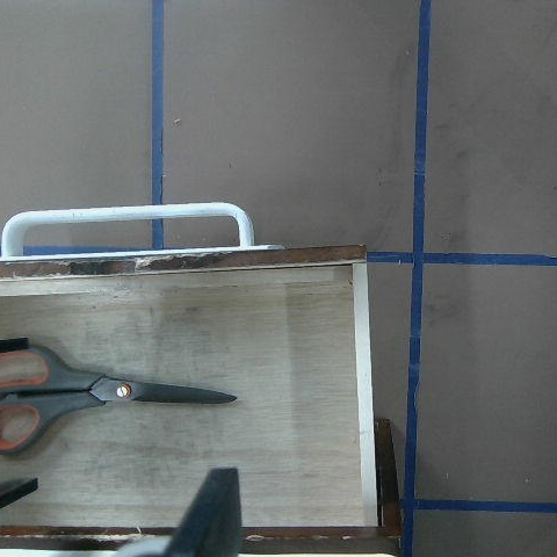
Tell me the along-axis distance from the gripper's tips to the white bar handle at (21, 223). 0.203 metres.
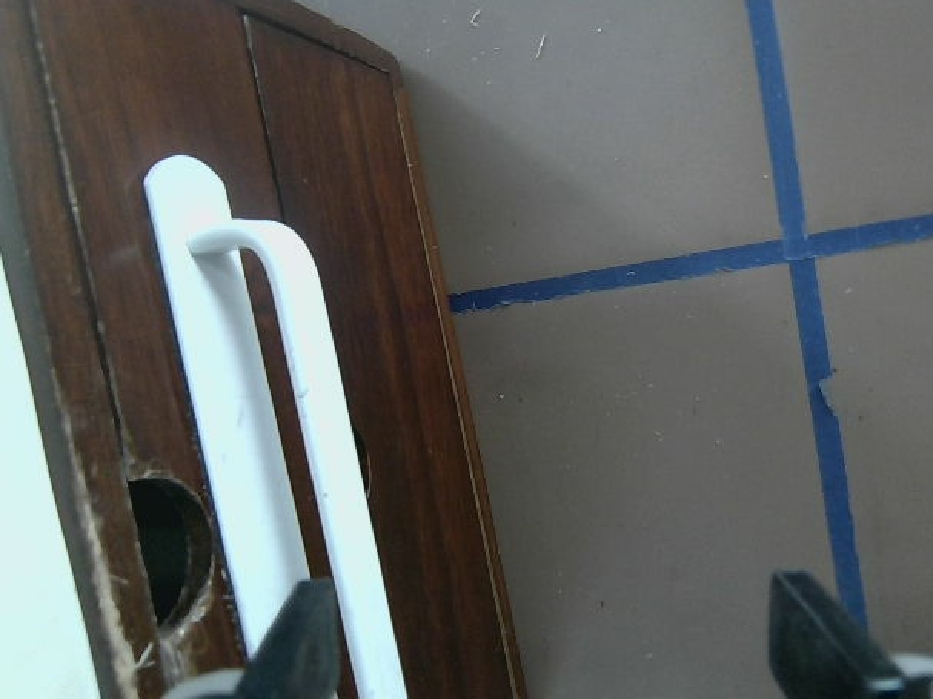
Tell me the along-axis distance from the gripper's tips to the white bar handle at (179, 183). 0.019 metres.
